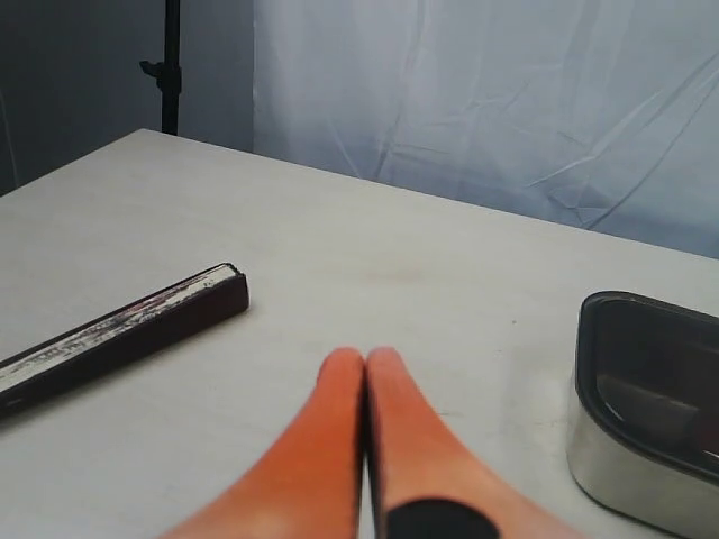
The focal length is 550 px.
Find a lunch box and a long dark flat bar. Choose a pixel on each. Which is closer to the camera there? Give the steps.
Lunch box: at (630, 466), depth ~ 30.0 cm
Long dark flat bar: at (119, 331), depth ~ 36.8 cm
Comparison: 30.0 < 36.8
Answer: lunch box
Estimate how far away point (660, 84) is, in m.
0.662
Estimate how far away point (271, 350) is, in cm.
41.1
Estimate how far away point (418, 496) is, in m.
0.066
